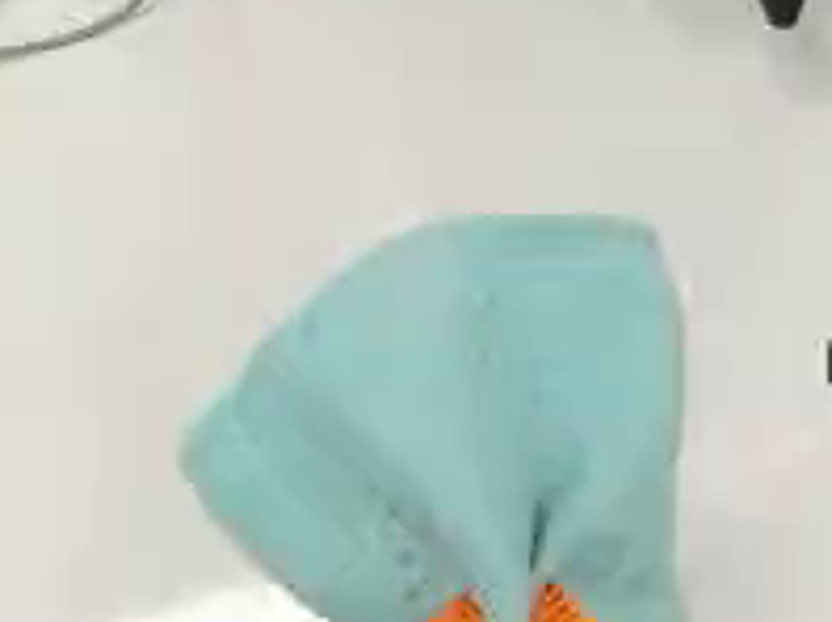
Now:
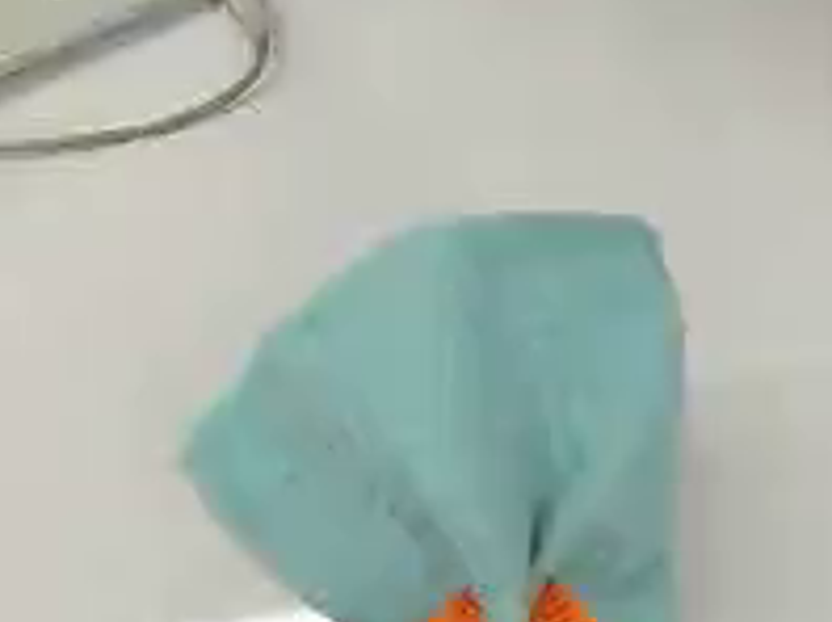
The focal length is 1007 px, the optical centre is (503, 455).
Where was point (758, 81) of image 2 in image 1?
out of view
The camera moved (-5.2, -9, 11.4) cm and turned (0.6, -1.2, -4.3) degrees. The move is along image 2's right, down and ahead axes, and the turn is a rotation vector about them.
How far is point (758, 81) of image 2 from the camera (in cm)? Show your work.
Match in image 1: out of view, so can't triangulate
Estimated depth ≈ 38.6 cm
